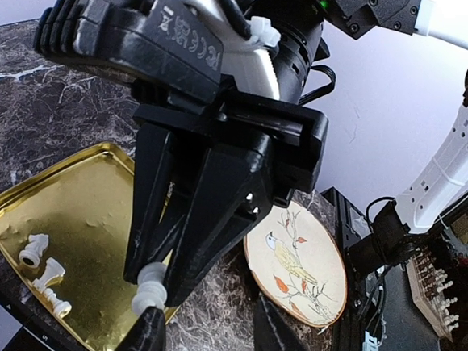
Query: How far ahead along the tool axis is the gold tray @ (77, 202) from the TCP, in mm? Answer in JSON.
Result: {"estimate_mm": 150}
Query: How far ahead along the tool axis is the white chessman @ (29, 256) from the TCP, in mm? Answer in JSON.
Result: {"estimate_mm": 71}
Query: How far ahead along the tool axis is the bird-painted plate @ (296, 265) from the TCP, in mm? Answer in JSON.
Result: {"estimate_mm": 199}
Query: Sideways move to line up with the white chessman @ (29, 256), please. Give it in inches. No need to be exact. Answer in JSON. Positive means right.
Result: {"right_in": -5}
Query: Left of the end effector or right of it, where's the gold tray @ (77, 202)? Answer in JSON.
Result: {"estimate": "left"}
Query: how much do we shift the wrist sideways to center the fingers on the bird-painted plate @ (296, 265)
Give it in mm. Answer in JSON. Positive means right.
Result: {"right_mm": 122}
